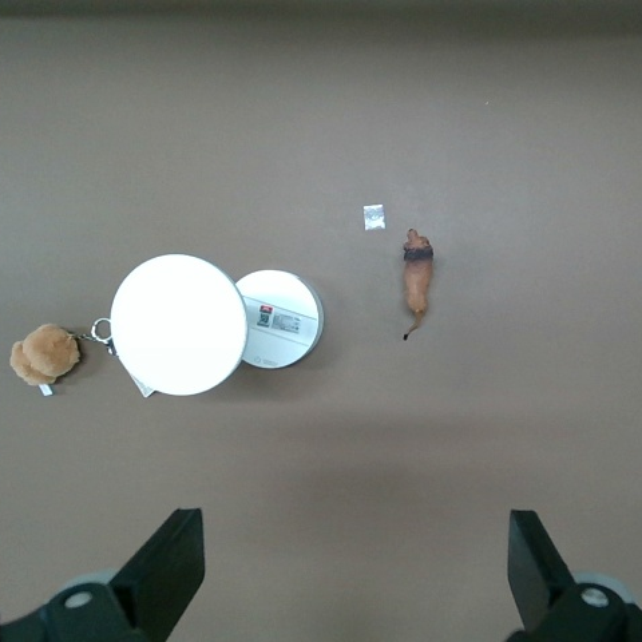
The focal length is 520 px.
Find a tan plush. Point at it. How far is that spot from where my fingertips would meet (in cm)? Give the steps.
Where the fingertips would meet: at (358, 522), depth ≈ 16.4 cm
Tan plush: at (46, 355), depth ≈ 61.6 cm
Ahead = object depth - fingertip depth = 61.6 - 16.4 = 45.2 cm
Right of the fingertips ≈ -40.2 cm
Down from the fingertips ≈ -2.8 cm
Distance = sqrt(ahead^2 + right^2 + down^2) = sqrt(45.2^2 + (-40.2)^2 + (-2.8)^2) = 60.6 cm
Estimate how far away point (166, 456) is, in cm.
66.1
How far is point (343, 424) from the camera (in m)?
0.651
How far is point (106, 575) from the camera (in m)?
0.671
